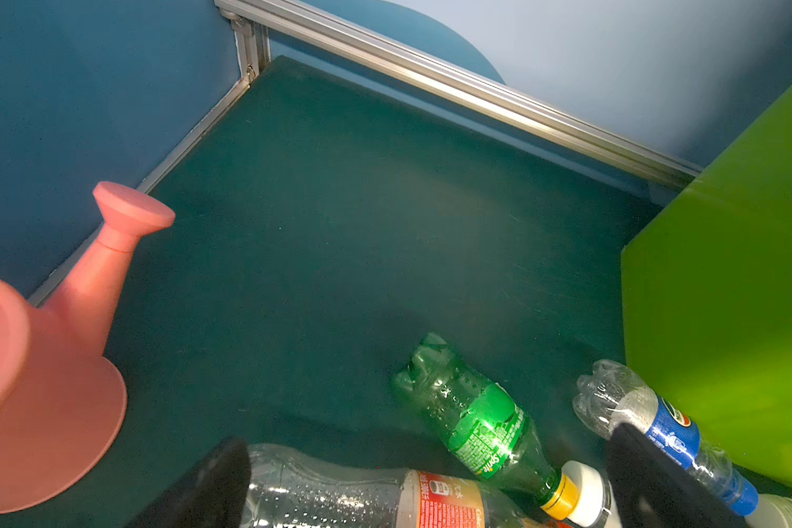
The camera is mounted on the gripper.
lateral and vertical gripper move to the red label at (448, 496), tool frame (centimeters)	right 2, down 16
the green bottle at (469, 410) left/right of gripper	right
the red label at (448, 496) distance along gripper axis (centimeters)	8
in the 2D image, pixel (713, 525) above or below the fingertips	below
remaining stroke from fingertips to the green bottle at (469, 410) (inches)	5
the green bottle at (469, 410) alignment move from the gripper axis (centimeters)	right 4, down 14
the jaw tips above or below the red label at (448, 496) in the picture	above
